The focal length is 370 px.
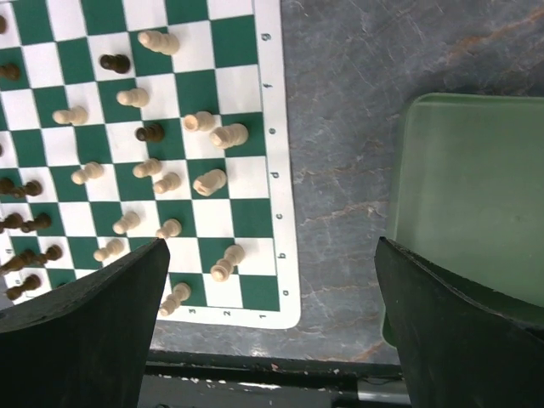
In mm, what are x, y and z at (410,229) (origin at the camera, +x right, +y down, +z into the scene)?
(114, 21, 302)

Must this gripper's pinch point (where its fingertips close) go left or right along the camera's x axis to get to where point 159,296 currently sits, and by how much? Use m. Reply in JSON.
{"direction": "left", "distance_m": 0.042}

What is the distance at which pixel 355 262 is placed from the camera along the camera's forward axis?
32.1cm

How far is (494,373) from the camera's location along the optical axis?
69 mm

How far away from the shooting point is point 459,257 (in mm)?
299

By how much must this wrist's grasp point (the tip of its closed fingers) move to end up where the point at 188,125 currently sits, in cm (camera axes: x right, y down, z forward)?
(-6.5, -8.0, 13.9)

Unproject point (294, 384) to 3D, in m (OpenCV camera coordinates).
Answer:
(0.023, 0.184, 0.371)

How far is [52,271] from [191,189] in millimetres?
198

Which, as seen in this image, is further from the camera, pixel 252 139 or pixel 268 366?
pixel 268 366

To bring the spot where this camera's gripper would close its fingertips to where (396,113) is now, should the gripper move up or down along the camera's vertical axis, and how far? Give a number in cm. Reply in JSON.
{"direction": "up", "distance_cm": 8.8}

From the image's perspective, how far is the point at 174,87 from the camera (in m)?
0.313

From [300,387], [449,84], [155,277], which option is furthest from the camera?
[300,387]

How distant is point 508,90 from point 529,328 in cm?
25.8

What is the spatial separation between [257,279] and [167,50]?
0.697ft

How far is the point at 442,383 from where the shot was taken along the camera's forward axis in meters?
0.090

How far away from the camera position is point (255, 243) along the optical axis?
0.336m

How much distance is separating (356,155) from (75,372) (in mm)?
255

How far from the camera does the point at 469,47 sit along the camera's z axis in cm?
25.9

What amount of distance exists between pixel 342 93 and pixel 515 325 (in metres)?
0.247

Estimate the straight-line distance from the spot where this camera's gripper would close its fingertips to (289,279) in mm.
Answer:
196

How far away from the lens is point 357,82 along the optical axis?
0.282 meters

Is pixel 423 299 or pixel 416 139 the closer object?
pixel 423 299

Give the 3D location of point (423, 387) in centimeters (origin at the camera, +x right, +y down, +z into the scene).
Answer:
(4.3, 5.2, 10.2)

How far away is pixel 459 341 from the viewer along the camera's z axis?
8.2 centimetres

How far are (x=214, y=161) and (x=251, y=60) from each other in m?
0.090

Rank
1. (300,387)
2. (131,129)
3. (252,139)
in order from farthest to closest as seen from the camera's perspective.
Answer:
1. (300,387)
2. (131,129)
3. (252,139)

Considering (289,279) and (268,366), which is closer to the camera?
(289,279)
